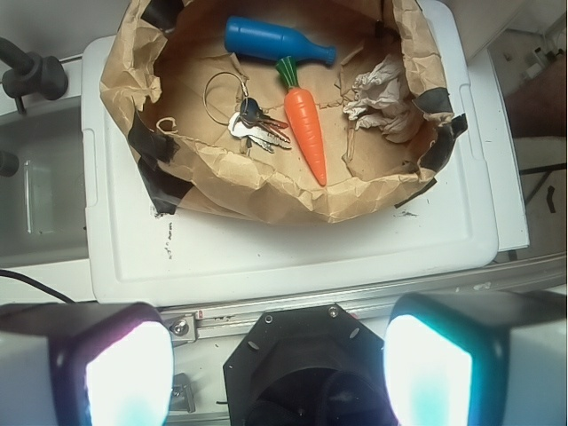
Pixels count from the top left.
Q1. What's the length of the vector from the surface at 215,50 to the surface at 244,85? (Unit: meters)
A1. 0.054 meters

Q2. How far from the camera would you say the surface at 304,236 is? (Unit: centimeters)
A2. 29.8 centimeters

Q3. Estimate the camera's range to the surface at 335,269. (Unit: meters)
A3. 0.296 meters

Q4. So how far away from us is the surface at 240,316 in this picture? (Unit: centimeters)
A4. 29.7 centimeters

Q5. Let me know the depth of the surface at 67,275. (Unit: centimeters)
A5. 31.2 centimeters

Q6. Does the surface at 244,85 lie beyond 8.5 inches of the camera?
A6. yes

